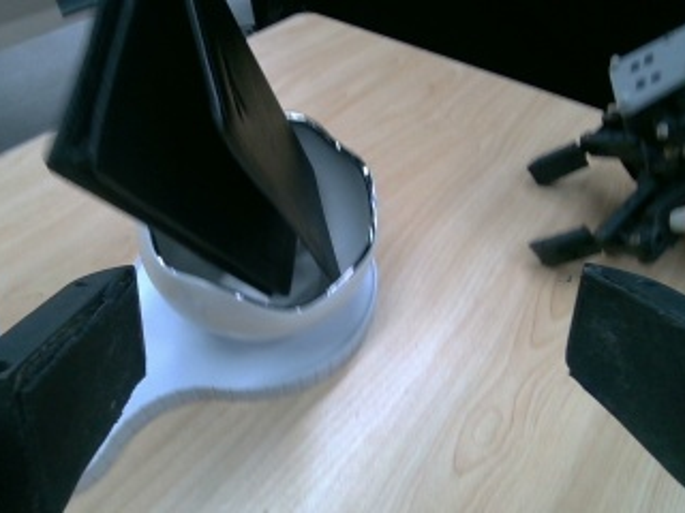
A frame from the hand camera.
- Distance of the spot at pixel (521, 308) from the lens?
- About 31.9 centimeters.
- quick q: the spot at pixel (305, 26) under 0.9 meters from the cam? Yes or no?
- Yes.
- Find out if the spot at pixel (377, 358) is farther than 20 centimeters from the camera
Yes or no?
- Yes.
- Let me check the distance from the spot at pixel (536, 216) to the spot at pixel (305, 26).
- About 40.6 centimeters.
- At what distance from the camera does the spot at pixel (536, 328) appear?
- About 31.0 centimeters.
